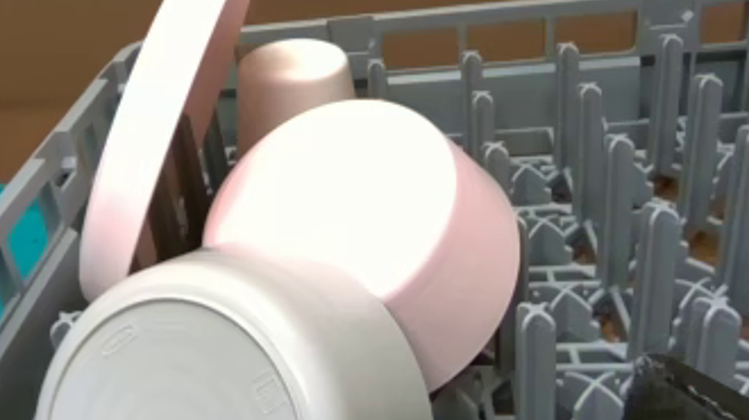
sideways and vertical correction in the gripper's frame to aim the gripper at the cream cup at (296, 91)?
right: 12 mm; down: 63 mm
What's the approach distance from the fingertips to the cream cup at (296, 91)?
~258 mm
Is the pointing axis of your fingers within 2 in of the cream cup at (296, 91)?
no
